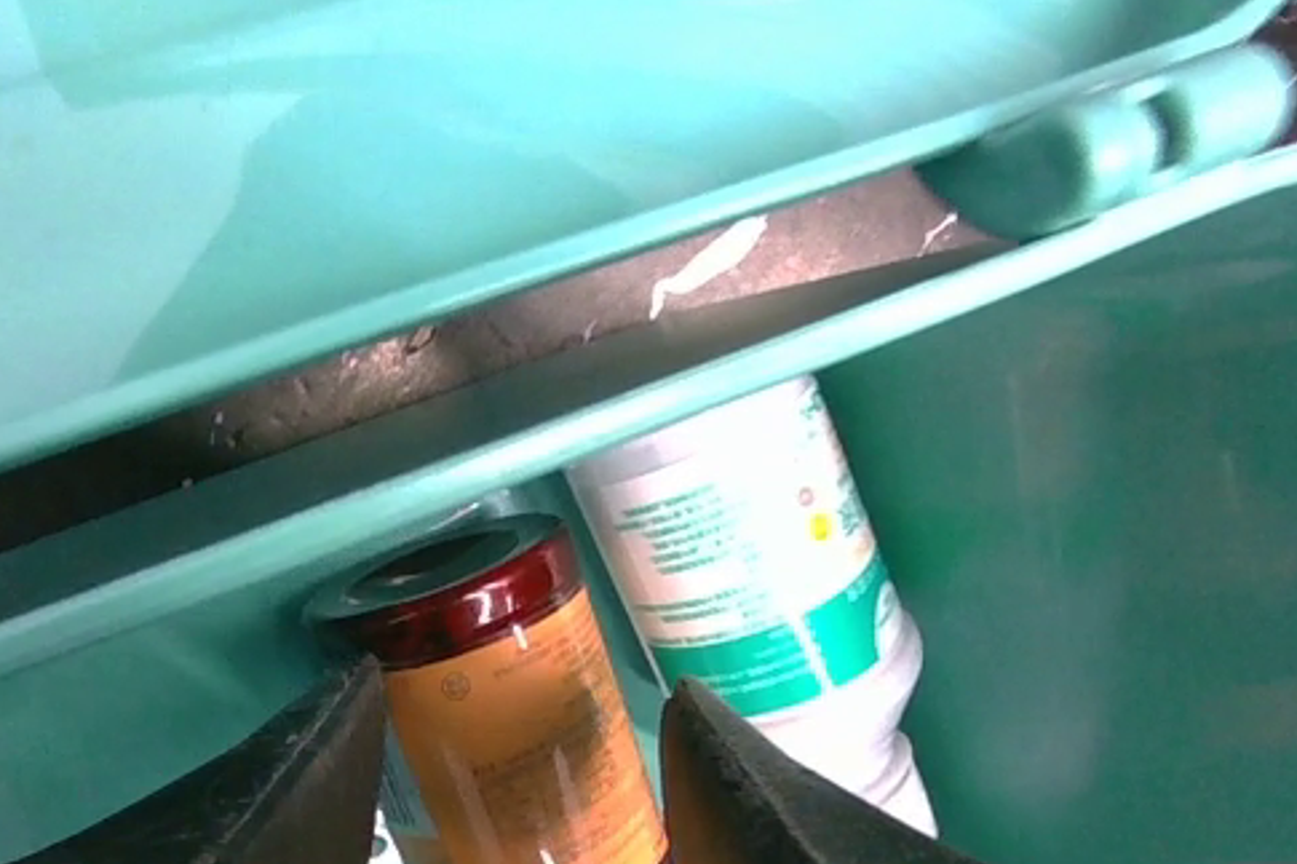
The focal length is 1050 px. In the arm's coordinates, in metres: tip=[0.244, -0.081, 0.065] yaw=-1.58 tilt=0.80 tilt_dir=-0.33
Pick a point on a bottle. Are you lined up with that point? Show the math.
Bottle: at (522, 814)
Where the gripper would land if lowered straight down: (516, 702)
Gap right in the image ≈ 0.000 m
Gap up in the image ≈ -0.016 m
Image right, in the arm's axes = (cos(yaw), sin(yaw)) = (cos(-1.58), sin(-1.58)) = (-0.009, -1.000)
Image up, in the arm's axes = (-sin(yaw), cos(yaw)) = (1.000, -0.009)
Move = gap right × image right + gap up × image up = 0.000 × (-0.009, -1.000) + (-0.016) × (1.000, -0.009) = (-0.016, 0.000) m
Target = tip + move = (0.244, -0.081) + (-0.016, 0.000) = (0.228, -0.081) m
Length of the move = √((-0.016)² + 0.000²) = 0.016 m
Lined up (within 0.02 m)? 0.016 < 0.02, so yes
